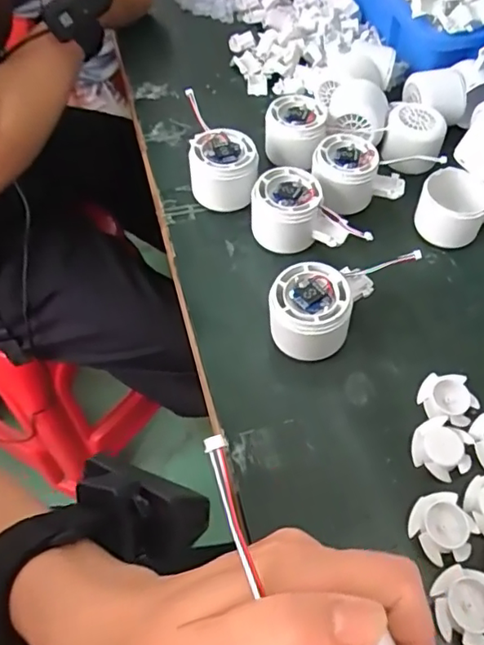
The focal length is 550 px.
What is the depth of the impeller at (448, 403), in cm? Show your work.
Opposite edges: (416, 402), (479, 402)
Actual size ~ 4.5 cm
Apparent size = 479 - 416 = 63 px
Distance from the camera = focal length * actual size / apparent size = 550 * 4.5 / 63 = 39.3 cm
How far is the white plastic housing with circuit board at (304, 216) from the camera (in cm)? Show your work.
Opposite edges: (252, 233), (371, 233)
Actual size ~ 10.2 cm
Apparent size = 371 - 252 = 119 px
Distance from the camera = focal length * actual size / apparent size = 550 * 10.2 / 119 = 47.1 cm
